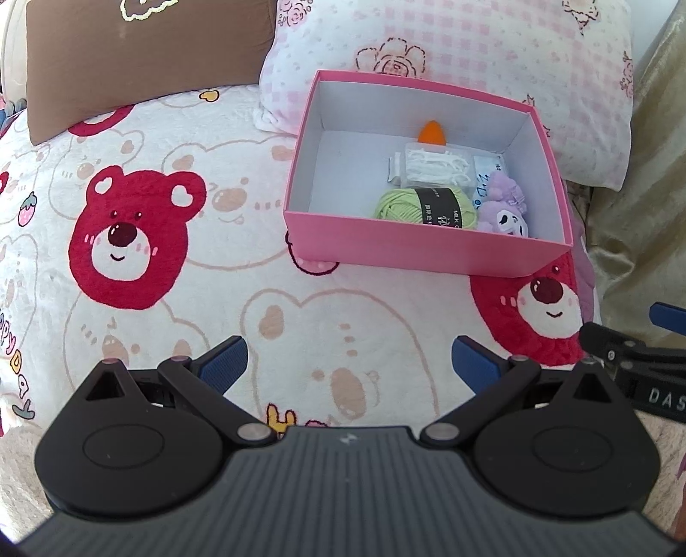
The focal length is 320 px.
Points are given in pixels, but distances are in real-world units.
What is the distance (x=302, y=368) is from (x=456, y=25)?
1.547 feet

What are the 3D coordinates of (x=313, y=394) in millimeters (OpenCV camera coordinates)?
(-33, 132, 300)

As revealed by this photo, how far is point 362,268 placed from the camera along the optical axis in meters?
0.36

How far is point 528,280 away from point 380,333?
0.20 metres

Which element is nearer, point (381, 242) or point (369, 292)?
point (381, 242)

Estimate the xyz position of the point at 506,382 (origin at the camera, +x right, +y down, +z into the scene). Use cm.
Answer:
(4.4, 3.3, 7.6)

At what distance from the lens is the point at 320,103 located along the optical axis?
38.4 centimetres

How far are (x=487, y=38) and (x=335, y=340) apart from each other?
0.44 meters

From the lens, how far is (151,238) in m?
0.37

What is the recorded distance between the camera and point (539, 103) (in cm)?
36.4

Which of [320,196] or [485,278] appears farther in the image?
[320,196]

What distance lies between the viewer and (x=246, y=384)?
29.9cm

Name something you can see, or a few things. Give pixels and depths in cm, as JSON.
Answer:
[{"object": "pink box", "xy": [425, 249], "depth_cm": 30.5}]

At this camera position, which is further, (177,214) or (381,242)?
(177,214)

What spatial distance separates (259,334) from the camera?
325 mm

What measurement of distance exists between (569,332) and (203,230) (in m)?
0.48

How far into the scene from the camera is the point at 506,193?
13.01 inches

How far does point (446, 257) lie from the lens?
31.9cm
